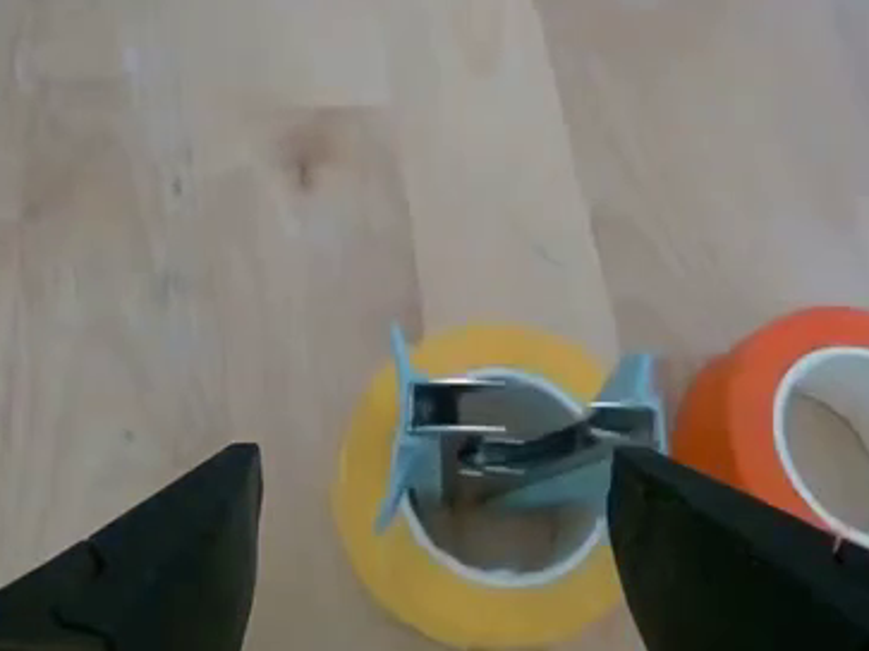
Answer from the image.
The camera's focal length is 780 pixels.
Considering the light-blue staple remover at x=508, y=427 and the orange roll at x=831, y=451, the one nearest the gripper tips turns out to be the light-blue staple remover.
The remaining forward travel before the fingers are even with the yellow tape roll at x=475, y=582 is 0.017m.
Measured left/right from the fingertips, the yellow tape roll at x=475, y=582 sits 0.010m to the right.
